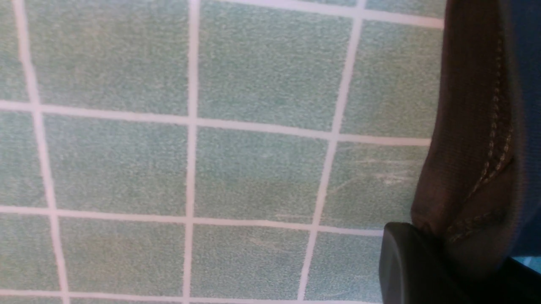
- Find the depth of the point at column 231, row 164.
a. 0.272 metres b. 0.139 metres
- b
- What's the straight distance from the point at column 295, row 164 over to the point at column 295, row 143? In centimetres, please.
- 0.8 centimetres
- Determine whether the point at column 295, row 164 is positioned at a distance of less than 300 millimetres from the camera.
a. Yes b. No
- a
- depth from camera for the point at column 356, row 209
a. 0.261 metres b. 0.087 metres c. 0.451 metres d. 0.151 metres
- d
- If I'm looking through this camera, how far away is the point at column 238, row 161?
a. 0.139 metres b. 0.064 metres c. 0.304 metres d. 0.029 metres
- a
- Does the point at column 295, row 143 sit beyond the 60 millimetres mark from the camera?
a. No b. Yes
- b
